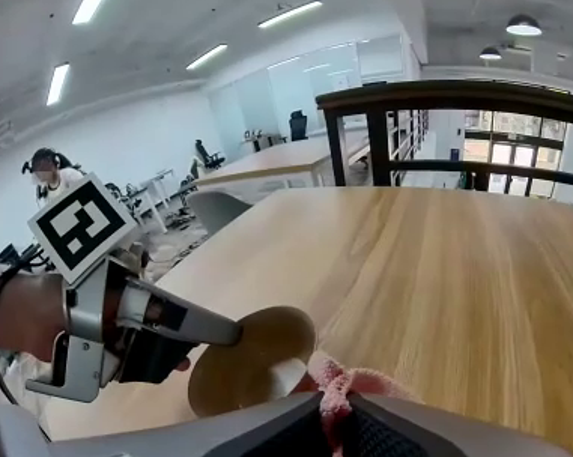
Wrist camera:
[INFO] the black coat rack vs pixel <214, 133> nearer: not in this picture
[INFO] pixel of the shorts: not in this picture
